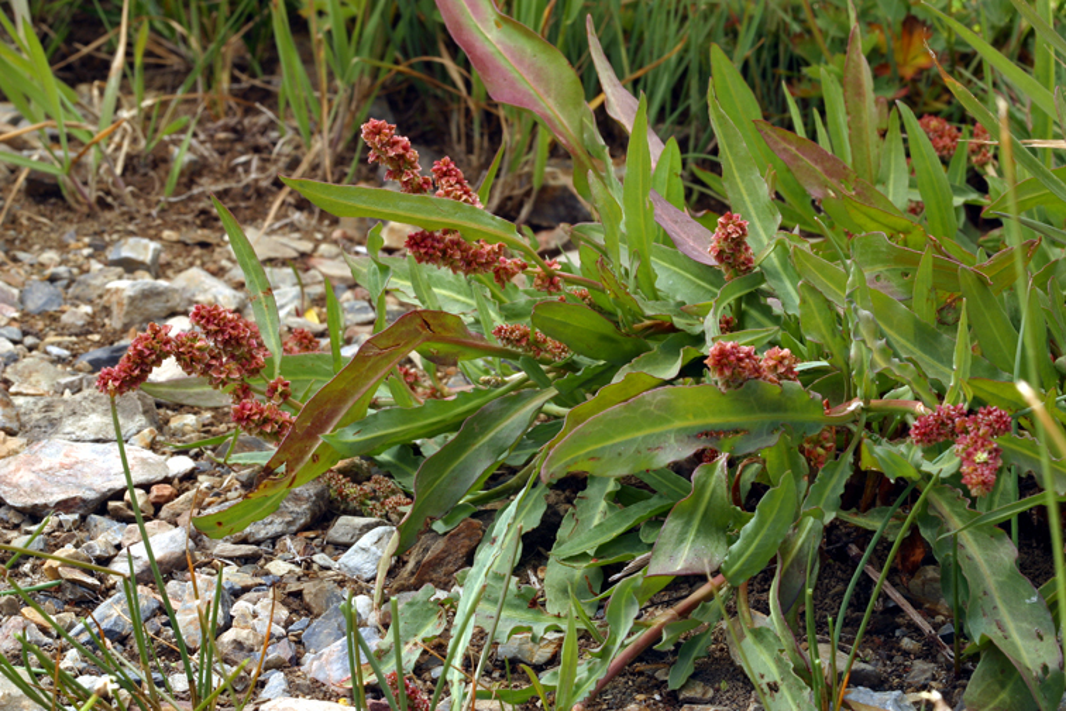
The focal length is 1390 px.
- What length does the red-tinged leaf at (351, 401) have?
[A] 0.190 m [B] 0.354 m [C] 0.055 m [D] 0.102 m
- [D]
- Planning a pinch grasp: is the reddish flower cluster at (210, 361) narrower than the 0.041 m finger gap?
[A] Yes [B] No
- [A]
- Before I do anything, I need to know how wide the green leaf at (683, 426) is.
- 0.020 m
